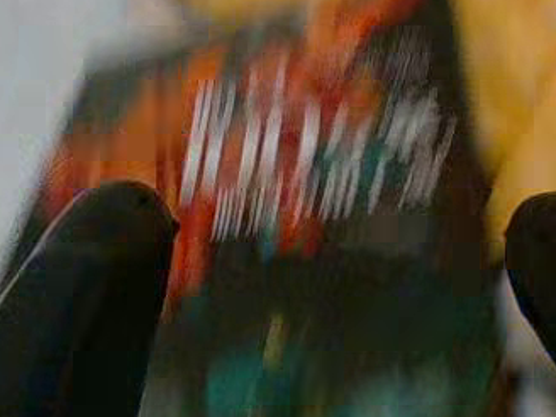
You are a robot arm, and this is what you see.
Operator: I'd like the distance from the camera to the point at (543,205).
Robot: 9.7 cm.
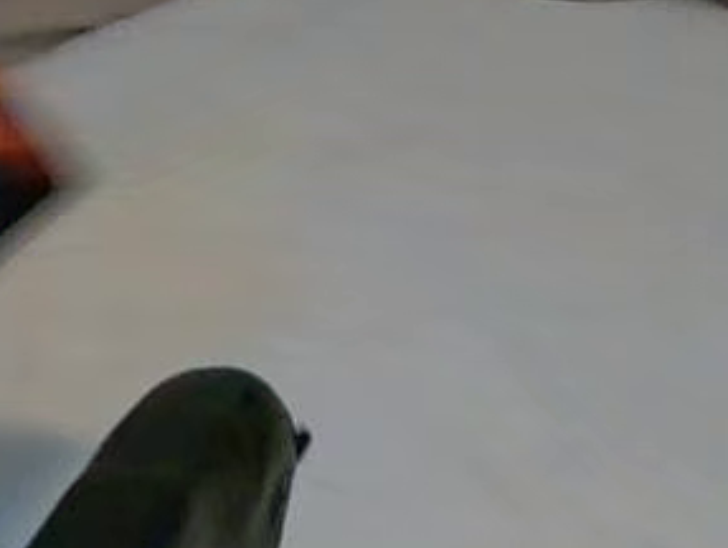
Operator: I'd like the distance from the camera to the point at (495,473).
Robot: 38.4 cm.
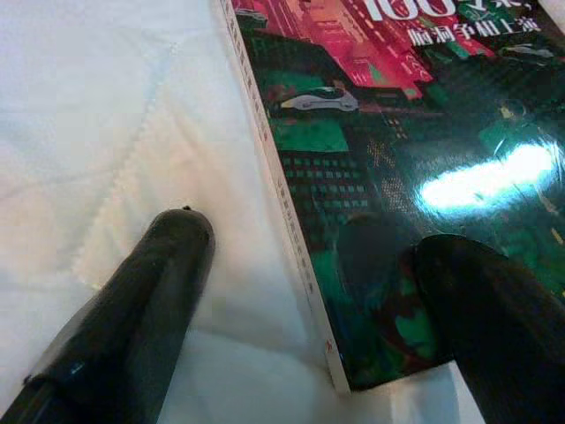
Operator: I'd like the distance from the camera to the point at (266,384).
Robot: 9.1 cm.
